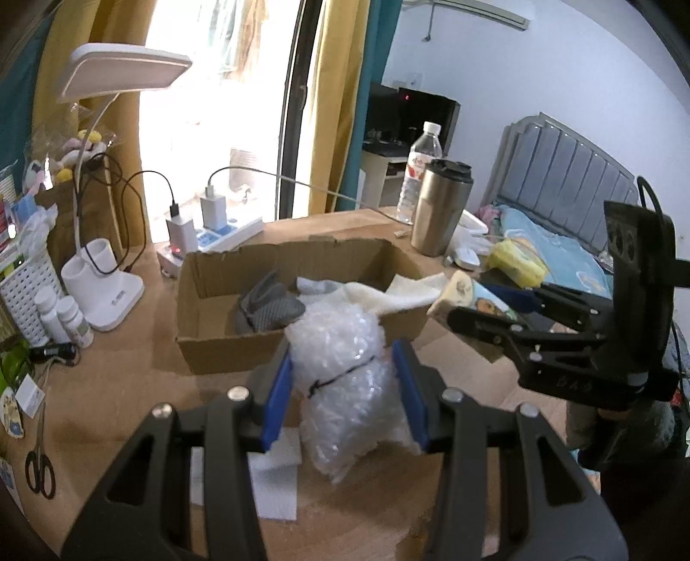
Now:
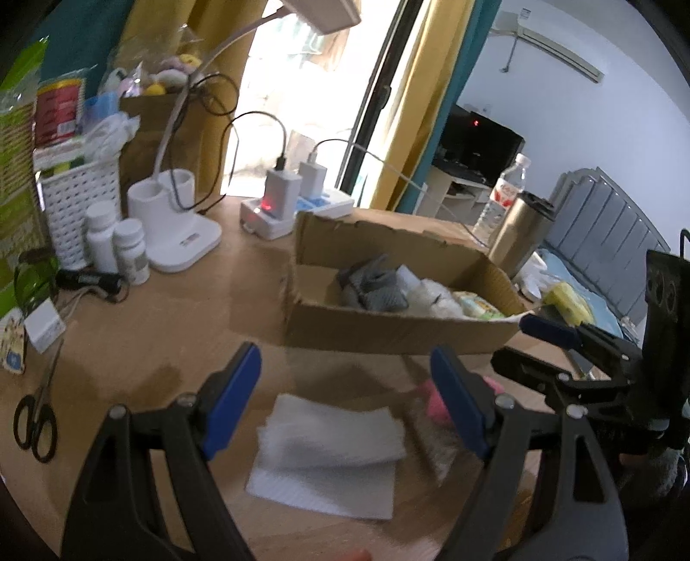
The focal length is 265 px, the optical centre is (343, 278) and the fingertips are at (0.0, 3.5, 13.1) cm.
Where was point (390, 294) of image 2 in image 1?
[273, 309]
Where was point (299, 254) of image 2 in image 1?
[198, 291]
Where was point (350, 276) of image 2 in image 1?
[242, 300]
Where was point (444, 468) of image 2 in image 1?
[335, 474]
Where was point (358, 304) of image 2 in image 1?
[247, 326]
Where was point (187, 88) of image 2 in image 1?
[78, 173]
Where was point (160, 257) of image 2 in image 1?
[98, 320]
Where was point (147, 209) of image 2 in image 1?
[77, 283]
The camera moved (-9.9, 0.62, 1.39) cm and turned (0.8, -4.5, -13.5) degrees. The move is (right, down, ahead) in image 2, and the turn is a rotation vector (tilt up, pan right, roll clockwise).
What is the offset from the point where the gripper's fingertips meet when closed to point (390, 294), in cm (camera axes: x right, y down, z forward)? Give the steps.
In image 1: (273, 309)
Lens distortion: small
Corrected for the turn = (273, 309) rotated by (-0.8, 4.5, 13.5) degrees = (289, 298)
Shift in x = 289 - 390 = -101 px
Pixels from centre = 289 - 343 = -54 px
Depth = (focal length × move right - pixels from centre × move ahead) / shift = (265 × (-9.9) - (-54) × 1.39) / (-101) = (-2623.5 - (-75.06)) / (-101) = -2548.44 / (-101) = 25.2 cm
Right of the camera = (x - centre x) × depth / focal length = (390 - 343) × 25.2 / 265 = 4.5 cm
Down from the camera = (y - centre y) × depth / focal length = (294 - 278) × 25.2 / 265 = 1.5 cm
From the fingertips = (right, down, depth) - fingertips = (4.5, 1.5, 25.2) - (0.0, 3.5, 13.1) = (4.5, -2.0, 12.1) cm
Is that point where the fingertips would close? no
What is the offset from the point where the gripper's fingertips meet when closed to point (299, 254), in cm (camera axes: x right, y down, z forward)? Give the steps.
In image 1: (198, 291)
Lens distortion: too large to triangulate
Depth by eye ≈ 29.1 cm
Right of the camera = (x - centre x) × depth / focal length = (299 - 343) × 29.1 / 265 = -4.8 cm
Down from the camera = (y - centre y) × depth / focal length = (254 - 278) × 29.1 / 265 = -2.6 cm
From the fingertips = (right, down, depth) - fingertips = (-4.8, -2.6, 29.1) - (0.0, 3.5, 13.1) = (-4.8, -6.1, 16.0) cm
Is that point where the fingertips would close? no
